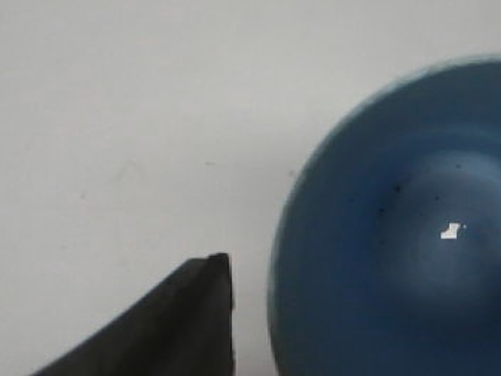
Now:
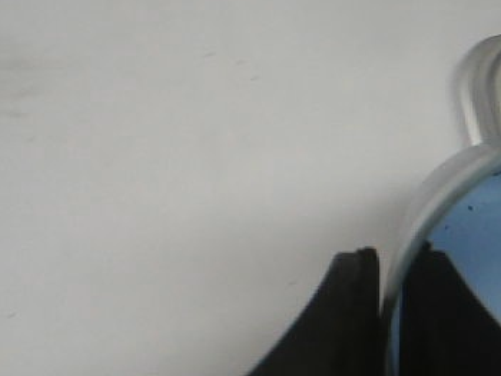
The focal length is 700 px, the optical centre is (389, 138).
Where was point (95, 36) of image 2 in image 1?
out of view
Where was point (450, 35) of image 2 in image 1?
out of view
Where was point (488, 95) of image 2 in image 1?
out of view
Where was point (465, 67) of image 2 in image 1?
out of view
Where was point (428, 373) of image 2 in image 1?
on the gripper
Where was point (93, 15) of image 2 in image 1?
out of view
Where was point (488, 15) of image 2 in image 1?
out of view
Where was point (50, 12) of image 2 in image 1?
out of view
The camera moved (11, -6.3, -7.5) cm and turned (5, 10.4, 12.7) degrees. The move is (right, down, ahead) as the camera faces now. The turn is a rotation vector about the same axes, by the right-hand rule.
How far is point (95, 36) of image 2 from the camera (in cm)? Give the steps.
Match in image 1: out of view, so can't triangulate
Depth ≈ 29.2 cm
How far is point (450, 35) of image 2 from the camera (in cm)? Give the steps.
Match in image 1: out of view, so can't triangulate
Depth ≈ 31.6 cm
